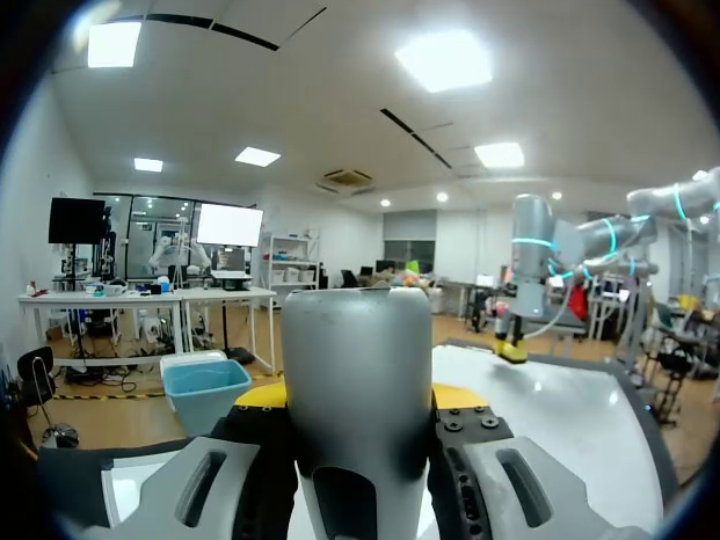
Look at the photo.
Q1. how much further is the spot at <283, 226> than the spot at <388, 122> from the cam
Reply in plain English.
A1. Close to 2.56 m.

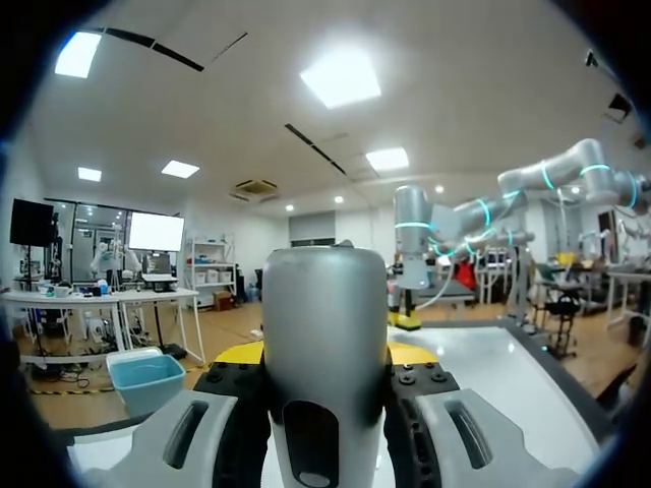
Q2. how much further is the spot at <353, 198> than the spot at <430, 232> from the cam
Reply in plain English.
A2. Close to 4.40 m.

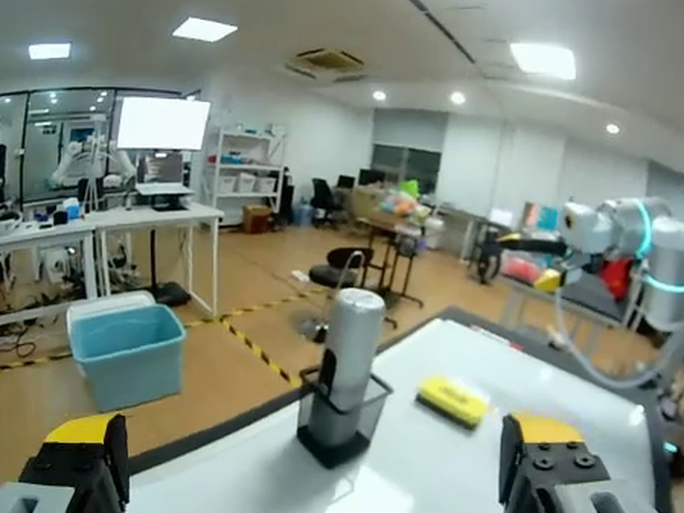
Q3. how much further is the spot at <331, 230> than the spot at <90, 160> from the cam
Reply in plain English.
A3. Close to 3.58 m.

